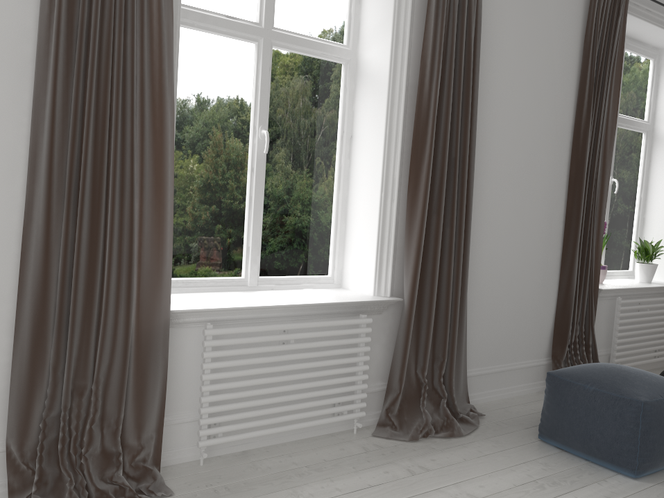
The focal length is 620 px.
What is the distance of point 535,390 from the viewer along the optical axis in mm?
4035

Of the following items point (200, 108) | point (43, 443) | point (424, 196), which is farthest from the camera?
point (424, 196)

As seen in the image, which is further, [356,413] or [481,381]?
[481,381]

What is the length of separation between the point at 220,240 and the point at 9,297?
1.05 m

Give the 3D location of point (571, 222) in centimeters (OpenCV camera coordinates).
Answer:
(157, -17, 403)

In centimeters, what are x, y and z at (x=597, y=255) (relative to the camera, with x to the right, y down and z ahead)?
(180, 4, 416)

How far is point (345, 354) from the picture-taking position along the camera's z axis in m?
3.12

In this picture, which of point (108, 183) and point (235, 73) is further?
point (235, 73)

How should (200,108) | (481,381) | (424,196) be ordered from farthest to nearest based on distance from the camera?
(481,381), (424,196), (200,108)

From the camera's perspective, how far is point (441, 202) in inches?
125

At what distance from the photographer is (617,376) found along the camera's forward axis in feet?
9.70

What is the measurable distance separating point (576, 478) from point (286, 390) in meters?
1.35

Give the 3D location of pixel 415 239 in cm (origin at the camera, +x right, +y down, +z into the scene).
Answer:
(43, -5, 313)

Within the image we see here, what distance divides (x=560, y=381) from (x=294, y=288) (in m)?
1.42

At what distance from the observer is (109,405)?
2.33 m

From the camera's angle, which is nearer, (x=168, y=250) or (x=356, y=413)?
(x=168, y=250)

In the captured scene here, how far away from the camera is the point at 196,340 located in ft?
8.65

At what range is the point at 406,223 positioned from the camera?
125 inches

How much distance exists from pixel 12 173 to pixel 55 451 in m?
1.02

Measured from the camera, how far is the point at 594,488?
265 centimetres

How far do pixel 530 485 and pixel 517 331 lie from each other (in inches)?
54.7

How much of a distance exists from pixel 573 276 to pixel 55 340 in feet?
10.4

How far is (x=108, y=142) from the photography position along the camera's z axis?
226cm
